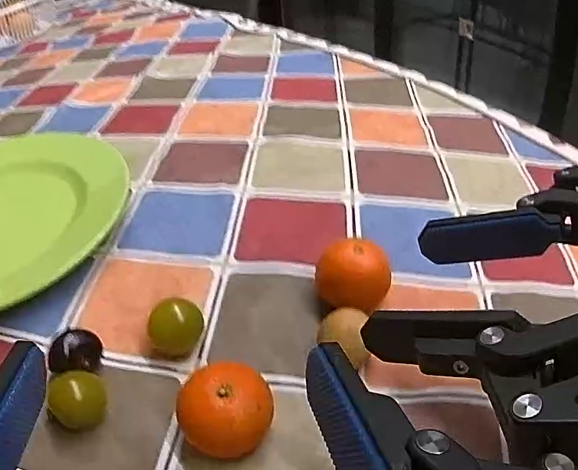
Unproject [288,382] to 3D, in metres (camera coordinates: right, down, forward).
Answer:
(0.002, 0.069, 0.216)

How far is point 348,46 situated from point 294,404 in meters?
1.772

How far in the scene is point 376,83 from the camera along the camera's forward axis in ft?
1.601

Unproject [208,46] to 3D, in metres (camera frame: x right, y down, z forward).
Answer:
(-0.102, -0.258, 0.603)

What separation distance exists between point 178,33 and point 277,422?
624 mm

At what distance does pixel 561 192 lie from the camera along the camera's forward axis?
16.0 centimetres

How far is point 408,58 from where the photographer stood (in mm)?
1531

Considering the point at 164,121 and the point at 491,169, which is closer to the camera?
the point at 491,169

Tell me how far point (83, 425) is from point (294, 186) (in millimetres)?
219

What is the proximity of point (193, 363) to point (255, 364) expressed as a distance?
0.101 ft

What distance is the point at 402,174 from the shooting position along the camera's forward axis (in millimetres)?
354

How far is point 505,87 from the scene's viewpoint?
4.166 feet

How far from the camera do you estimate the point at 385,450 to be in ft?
0.268

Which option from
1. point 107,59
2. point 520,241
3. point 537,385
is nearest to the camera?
point 537,385

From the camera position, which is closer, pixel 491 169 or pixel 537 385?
pixel 537 385

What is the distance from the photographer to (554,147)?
390mm

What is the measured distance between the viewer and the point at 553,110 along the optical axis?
1144 mm

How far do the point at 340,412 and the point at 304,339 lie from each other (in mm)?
139

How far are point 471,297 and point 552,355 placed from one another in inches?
6.41

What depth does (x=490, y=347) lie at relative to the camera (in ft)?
0.375

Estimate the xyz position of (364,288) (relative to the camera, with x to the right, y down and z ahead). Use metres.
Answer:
(0.038, 0.026, 0.233)

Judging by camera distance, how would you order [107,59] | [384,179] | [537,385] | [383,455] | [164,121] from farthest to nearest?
1. [107,59]
2. [164,121]
3. [384,179]
4. [537,385]
5. [383,455]

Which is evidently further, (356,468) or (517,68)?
(517,68)
